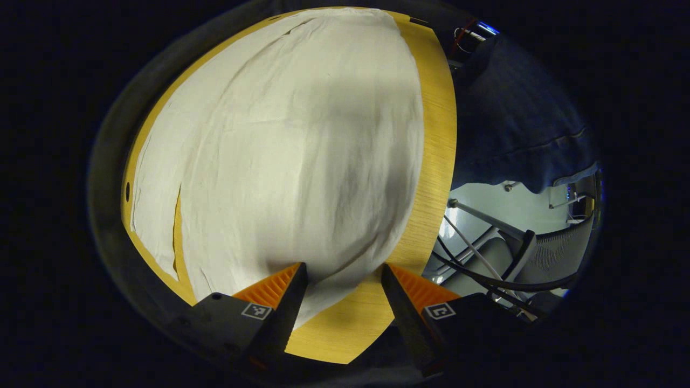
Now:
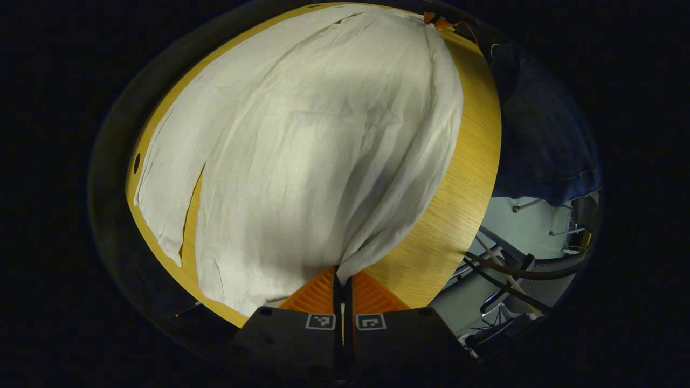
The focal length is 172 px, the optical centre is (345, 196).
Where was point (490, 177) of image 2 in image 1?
[449, 152]
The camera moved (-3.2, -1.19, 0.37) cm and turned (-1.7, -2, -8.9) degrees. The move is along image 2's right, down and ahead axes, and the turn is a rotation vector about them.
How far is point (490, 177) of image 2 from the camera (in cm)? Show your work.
In image 1: (449, 152)
Lens distortion: too large to triangulate
Depth by eye ≈ 11.1 cm
